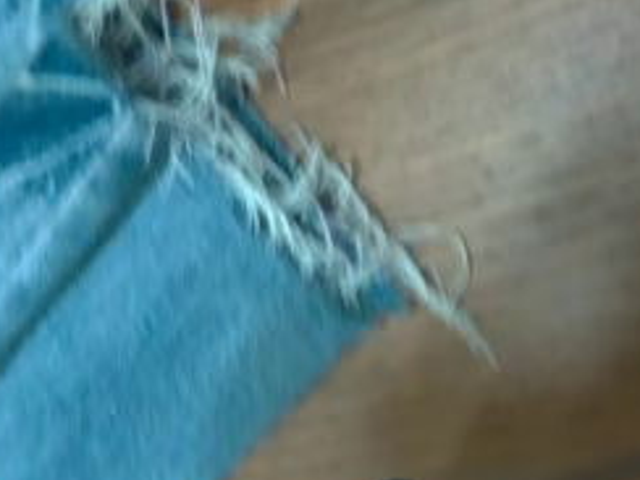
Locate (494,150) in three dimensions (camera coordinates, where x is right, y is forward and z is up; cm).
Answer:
(3.0, 15.6, 1.6)

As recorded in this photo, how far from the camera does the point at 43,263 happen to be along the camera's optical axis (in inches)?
6.84

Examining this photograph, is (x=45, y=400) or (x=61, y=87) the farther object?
(x=45, y=400)

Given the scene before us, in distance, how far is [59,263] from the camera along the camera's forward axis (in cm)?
17.4

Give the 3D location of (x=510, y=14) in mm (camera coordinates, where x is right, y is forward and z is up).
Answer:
(32, 154, 39)

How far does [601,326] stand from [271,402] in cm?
6.2

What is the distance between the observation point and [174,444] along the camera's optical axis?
0.581 ft

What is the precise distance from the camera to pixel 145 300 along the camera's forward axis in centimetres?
17.5

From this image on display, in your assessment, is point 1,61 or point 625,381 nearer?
point 625,381

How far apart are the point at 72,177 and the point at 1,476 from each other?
76mm

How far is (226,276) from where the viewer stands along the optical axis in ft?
0.56

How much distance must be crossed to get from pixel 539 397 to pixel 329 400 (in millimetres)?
38

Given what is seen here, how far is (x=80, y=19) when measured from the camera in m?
0.16

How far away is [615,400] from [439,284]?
34 millimetres

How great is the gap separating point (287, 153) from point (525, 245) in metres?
0.05

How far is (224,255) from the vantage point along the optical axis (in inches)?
6.67

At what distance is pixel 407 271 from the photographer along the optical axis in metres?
0.16

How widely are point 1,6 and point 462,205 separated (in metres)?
0.11

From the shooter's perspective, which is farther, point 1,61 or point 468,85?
point 1,61

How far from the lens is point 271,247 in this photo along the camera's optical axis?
0.544ft

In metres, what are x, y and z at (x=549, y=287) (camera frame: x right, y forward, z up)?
(0.038, 0.155, -0.008)
